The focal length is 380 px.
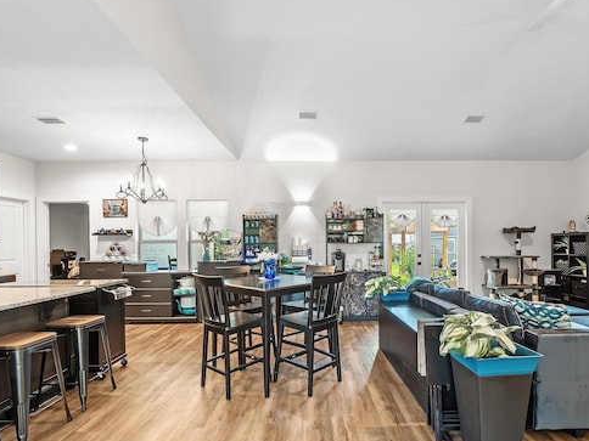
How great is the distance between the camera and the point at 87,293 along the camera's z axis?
372 centimetres

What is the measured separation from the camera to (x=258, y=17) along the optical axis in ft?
12.0

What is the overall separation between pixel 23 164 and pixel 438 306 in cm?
674

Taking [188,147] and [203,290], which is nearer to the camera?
[203,290]

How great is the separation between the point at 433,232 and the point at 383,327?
10.4 feet

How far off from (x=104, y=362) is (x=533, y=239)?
685cm

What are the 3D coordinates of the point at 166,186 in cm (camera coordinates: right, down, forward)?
(-221, -59, 677)

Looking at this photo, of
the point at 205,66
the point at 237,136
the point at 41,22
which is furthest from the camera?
the point at 237,136

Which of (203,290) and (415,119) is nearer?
(203,290)

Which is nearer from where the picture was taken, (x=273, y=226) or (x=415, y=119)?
(x=415, y=119)

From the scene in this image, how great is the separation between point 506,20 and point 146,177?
5.71 metres

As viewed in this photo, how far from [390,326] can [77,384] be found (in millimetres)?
2885

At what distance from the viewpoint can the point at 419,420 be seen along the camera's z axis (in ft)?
8.94

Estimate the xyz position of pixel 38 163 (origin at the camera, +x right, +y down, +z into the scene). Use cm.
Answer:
(-435, -97, 677)

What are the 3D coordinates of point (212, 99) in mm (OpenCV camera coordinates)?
(-1009, -1510, 4817)

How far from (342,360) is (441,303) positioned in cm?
137

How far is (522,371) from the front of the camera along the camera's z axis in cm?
206

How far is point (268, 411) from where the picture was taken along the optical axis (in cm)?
297

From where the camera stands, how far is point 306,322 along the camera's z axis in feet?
11.4

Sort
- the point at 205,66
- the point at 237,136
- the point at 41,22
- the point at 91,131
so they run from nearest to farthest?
the point at 41,22, the point at 205,66, the point at 91,131, the point at 237,136

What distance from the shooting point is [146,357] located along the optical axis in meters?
4.41

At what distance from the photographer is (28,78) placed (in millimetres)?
3405

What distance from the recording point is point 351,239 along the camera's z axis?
21.2 ft
